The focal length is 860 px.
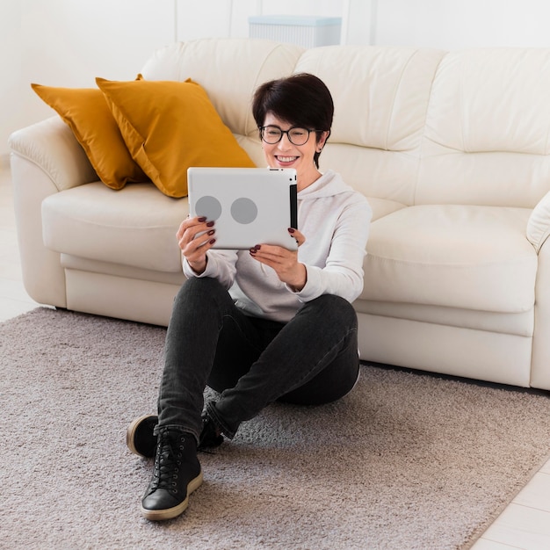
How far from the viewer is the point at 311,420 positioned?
210cm

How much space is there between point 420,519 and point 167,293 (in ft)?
4.10

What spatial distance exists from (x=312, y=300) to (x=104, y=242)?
39.8 inches

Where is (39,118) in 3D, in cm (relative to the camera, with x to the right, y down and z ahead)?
(-152, -101, 556)

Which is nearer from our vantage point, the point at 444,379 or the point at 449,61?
the point at 444,379

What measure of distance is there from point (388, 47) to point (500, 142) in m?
0.54

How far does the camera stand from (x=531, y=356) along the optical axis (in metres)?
2.24

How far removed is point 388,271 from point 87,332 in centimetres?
101

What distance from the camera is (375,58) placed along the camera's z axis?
9.58 feet

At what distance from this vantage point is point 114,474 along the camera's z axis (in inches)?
72.6

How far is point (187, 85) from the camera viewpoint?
293 centimetres

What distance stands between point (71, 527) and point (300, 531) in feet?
1.44

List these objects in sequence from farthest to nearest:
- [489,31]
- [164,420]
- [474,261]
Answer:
[489,31] → [474,261] → [164,420]

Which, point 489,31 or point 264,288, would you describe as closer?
point 264,288

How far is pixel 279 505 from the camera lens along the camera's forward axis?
1.73 m

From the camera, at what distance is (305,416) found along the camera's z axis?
2.12 meters

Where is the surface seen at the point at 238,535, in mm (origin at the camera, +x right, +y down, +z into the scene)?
(-69, 492, 1623)

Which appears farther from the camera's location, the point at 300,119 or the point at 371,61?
the point at 371,61

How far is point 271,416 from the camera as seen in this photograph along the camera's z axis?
2123 mm

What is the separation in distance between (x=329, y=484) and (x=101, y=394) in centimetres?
74

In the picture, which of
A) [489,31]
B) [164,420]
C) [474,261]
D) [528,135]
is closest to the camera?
[164,420]

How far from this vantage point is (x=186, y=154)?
2725 mm

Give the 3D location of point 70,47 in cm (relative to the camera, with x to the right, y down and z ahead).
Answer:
(-126, -140, 532)
